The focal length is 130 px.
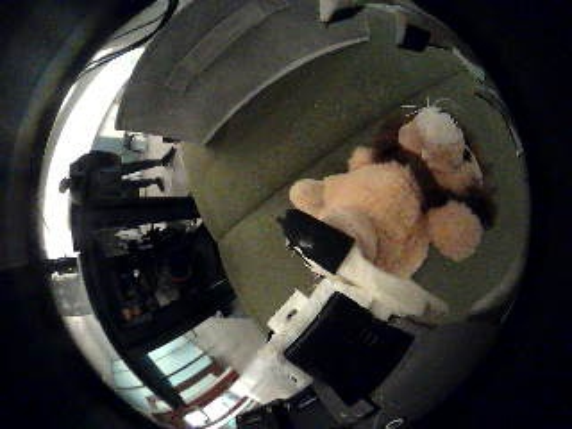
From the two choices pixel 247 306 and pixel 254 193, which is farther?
pixel 247 306

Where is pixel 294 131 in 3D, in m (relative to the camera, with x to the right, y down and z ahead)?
(0.013, -0.091, 0.140)

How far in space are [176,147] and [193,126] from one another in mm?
1794

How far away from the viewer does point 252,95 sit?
153 millimetres

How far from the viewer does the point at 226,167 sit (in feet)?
0.633

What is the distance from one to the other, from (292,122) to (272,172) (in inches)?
2.52

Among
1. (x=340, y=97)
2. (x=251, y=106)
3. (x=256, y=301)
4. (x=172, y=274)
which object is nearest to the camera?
(x=340, y=97)

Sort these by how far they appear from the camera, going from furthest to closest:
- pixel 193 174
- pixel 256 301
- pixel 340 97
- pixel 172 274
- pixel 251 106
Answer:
pixel 172 274 → pixel 193 174 → pixel 256 301 → pixel 251 106 → pixel 340 97

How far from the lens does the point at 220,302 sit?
0.242 metres

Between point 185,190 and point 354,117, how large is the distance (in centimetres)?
153.3

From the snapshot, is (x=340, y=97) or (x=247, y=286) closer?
(x=340, y=97)

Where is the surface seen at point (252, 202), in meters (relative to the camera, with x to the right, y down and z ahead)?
(-0.040, -0.011, 0.177)

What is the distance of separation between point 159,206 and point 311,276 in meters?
0.335

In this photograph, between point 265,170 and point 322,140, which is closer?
point 322,140

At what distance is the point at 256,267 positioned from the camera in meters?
0.182

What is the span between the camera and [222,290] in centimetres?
26.5

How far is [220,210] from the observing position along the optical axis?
0.211 metres

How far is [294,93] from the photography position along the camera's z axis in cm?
13.2

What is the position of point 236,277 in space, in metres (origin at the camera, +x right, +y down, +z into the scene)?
(-0.080, 0.116, 0.213)

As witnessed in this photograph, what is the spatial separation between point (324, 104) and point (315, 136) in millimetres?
41

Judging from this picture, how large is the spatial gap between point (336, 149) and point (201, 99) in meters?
0.180

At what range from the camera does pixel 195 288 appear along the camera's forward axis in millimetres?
450

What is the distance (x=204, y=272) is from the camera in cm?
45.0
